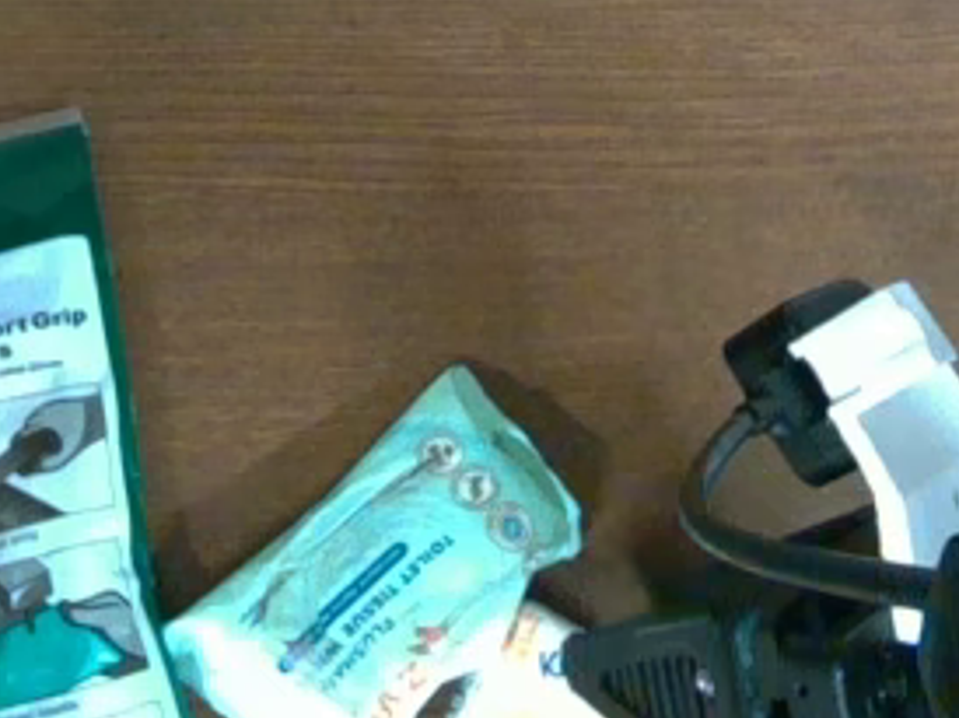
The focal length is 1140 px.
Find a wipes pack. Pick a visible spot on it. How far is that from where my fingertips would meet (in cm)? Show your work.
Where the fingertips would meet: at (364, 611), depth ≈ 9.5 cm
Wipes pack: at (358, 614), depth ≈ 31.8 cm
Forward = object depth − fingertip depth = 31.8 − 9.5 = 22.3 cm
Right of the fingertips ≈ -0.4 cm
Down from the fingertips ≈ 8.0 cm
Total distance = √(forward² + right² + down²) = √(22.3² + (-0.4)² + 8.0²) = 23.7 cm
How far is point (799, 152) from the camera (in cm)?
40.3
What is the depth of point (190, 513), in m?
0.359
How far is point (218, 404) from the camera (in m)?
0.368
